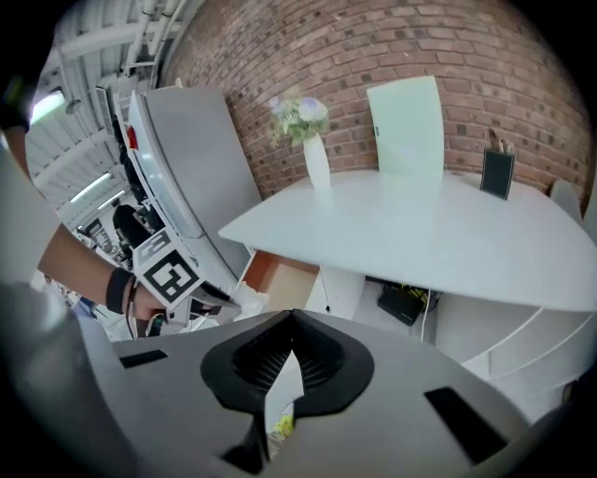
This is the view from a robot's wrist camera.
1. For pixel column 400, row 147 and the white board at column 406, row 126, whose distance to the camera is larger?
Pixel column 400, row 147 is further.
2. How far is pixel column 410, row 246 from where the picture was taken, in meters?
Around 0.174 m.
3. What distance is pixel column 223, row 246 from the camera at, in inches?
31.2 in or so.
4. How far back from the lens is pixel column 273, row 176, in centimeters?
92.9 cm.
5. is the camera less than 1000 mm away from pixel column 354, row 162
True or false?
true
